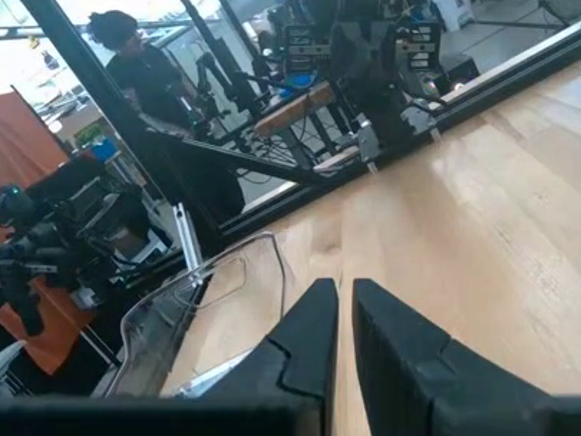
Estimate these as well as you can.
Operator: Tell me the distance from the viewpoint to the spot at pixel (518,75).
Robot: Roughly 68.1 centimetres.
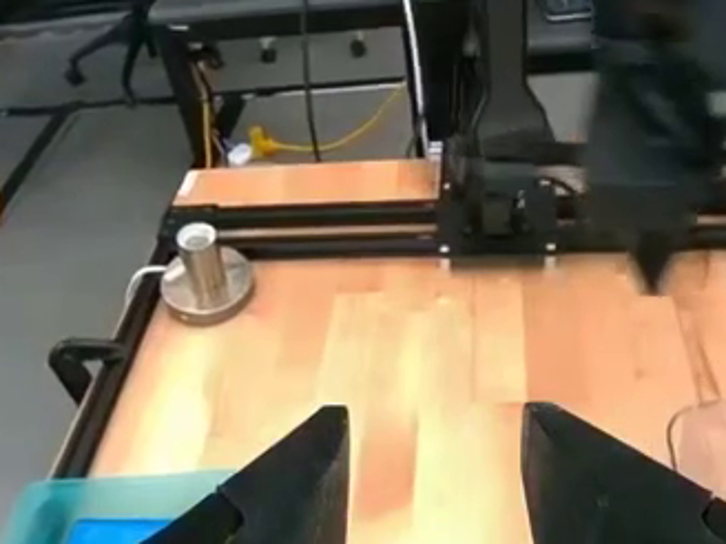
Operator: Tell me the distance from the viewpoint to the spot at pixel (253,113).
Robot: Roughly 282.6 centimetres.
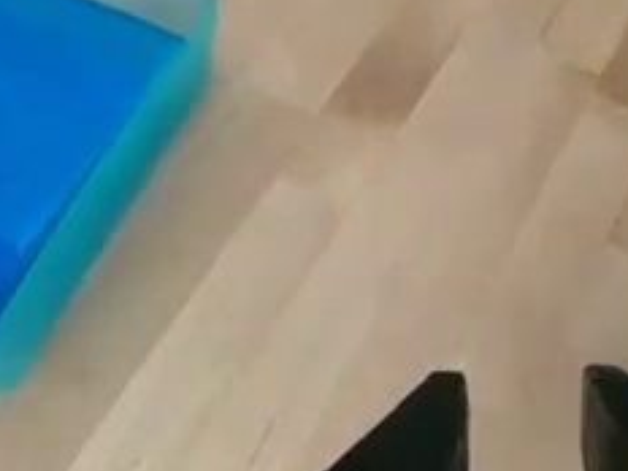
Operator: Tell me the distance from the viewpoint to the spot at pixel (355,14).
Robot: Roughly 58.8 centimetres.
